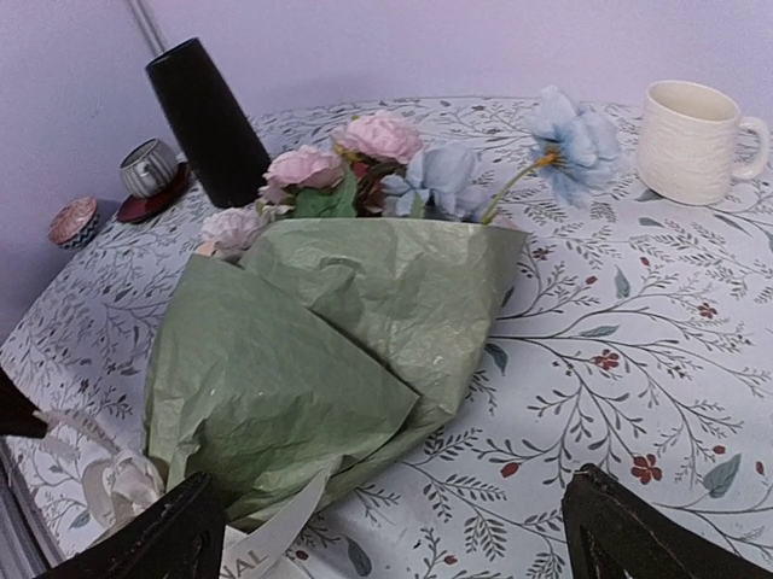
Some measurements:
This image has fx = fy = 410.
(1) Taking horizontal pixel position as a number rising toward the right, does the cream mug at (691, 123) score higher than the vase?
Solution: Yes.
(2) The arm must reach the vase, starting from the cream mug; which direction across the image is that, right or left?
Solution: Left.
